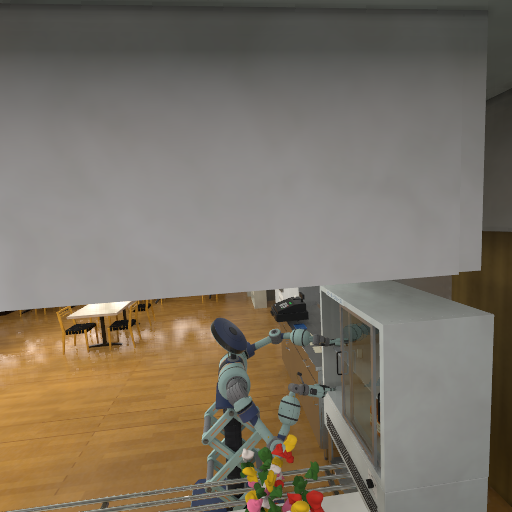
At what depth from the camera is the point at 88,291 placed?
1060mm

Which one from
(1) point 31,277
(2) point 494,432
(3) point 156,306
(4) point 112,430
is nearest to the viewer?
(1) point 31,277

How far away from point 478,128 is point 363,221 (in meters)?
0.59

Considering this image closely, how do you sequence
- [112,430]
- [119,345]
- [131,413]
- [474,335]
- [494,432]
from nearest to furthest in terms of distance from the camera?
[474,335] → [494,432] → [112,430] → [131,413] → [119,345]

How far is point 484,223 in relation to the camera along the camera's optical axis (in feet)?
6.85

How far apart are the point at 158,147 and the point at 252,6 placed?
589 mm

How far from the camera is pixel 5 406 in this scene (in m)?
3.57

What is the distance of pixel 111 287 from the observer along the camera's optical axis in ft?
3.50

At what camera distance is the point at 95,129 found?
100.6 centimetres

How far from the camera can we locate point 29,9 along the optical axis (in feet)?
3.11

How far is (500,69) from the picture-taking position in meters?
1.58

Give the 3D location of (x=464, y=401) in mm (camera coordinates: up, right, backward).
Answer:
(-700, 1003, -1400)

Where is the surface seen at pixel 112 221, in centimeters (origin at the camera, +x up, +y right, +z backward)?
(12.4, -51.4, -104.4)

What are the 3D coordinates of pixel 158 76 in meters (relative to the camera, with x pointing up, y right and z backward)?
(0.622, -0.338, -1.009)

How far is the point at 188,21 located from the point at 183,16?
2.2 cm

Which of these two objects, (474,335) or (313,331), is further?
(313,331)

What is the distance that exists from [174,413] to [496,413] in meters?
2.94

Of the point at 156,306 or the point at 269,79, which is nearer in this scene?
the point at 269,79

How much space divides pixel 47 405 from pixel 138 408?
1185 millimetres

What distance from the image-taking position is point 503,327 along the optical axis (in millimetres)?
1981

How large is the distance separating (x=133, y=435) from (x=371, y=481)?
94.51 inches

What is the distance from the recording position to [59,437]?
296.7cm

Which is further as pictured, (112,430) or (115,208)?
(112,430)
